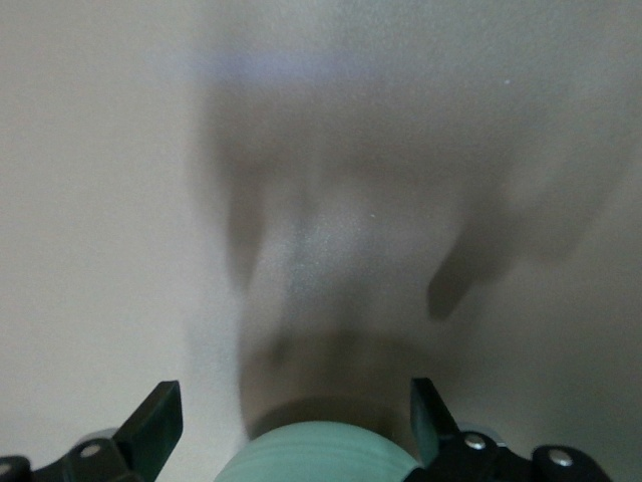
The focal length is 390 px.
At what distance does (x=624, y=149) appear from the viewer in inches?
5.27

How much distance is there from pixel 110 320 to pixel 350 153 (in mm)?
153

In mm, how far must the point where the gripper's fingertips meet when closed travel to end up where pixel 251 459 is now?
40

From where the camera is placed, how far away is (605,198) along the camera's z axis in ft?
0.466

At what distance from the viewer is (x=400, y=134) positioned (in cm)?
14.2

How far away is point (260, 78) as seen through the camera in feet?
0.459

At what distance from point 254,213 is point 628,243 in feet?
0.486

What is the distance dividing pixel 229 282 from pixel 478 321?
11.5 centimetres

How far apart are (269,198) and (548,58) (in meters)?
0.110

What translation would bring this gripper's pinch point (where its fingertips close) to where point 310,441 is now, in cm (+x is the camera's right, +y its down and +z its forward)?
(0.5, 3.0, 1.0)

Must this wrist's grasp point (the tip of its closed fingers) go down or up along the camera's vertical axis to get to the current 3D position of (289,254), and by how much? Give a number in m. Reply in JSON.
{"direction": "up", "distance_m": 0.055}

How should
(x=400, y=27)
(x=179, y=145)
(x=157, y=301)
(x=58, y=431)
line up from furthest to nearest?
(x=58, y=431), (x=157, y=301), (x=179, y=145), (x=400, y=27)

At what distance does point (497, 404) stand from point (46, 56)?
0.249 m

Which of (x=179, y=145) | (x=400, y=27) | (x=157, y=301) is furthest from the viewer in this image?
(x=157, y=301)

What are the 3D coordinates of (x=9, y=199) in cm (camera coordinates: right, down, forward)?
(-14.5, -2.0, 17.8)

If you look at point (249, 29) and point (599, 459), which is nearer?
point (249, 29)

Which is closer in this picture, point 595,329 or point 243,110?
point 243,110

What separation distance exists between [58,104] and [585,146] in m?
0.201

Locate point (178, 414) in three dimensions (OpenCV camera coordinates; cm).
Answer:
(-5.5, 6.5, 14.6)

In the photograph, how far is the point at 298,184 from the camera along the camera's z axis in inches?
6.14

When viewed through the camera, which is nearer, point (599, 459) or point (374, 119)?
point (374, 119)

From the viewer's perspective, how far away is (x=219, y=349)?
0.201 meters

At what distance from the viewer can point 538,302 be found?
0.164 m

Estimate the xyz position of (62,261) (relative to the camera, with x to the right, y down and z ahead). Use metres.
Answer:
(-0.128, 0.009, 0.190)

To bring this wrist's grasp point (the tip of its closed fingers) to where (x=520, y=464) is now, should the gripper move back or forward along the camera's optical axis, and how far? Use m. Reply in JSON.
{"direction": "back", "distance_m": 0.063}

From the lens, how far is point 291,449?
16.9 centimetres

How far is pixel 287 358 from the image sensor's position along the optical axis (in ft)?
0.647
